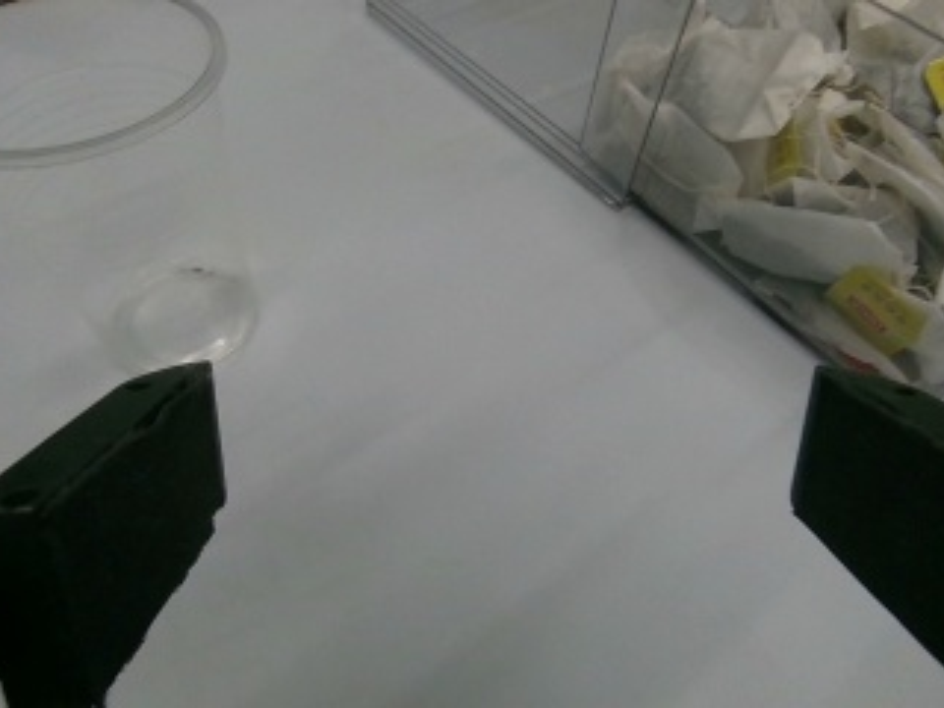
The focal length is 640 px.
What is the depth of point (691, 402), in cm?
21.1
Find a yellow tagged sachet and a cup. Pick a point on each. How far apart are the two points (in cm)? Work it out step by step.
Yellow tagged sachet: at (877, 311), depth: about 19.7 cm
Cup: at (48, 92), depth: about 16.0 cm
Difference in the image plane: about 24.0 cm
Depth difference = 19.7 - 16.0 = 3.7 cm
Distance = sqrt(difference in the image plane^2 + depth difference^2) = sqrt(24.0^2 + 3.7^2) = 24.3 cm
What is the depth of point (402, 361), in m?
0.217
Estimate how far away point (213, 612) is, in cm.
17.0
